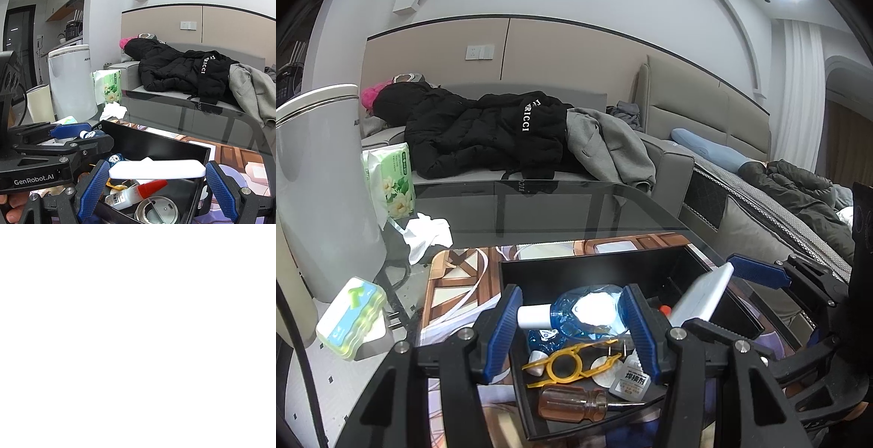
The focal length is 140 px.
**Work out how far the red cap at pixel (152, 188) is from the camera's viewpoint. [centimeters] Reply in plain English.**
Relative to the camera, the red cap at pixel (152, 188) sits at a depth of 14.9 cm.

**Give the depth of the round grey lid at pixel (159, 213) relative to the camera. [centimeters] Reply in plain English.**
The round grey lid at pixel (159, 213) sits 13.1 cm from the camera.

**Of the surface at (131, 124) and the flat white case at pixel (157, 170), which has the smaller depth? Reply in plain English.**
Between the flat white case at pixel (157, 170) and the surface at (131, 124), the nearer to the camera turns out to be the flat white case at pixel (157, 170).

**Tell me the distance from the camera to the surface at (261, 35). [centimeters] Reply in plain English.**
In camera coordinates, the surface at (261, 35) has a depth of 77.7 cm.

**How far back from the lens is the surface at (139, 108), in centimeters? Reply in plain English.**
The surface at (139, 108) has a depth from the camera of 46.8 cm.

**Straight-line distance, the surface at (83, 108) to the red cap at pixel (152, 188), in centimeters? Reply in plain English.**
Straight-line distance, the surface at (83, 108) to the red cap at pixel (152, 188): 32.5 cm.

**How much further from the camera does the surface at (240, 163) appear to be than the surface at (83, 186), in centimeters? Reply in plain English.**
Along the optical axis, the surface at (240, 163) lies beyond the surface at (83, 186) by 13.0 cm.

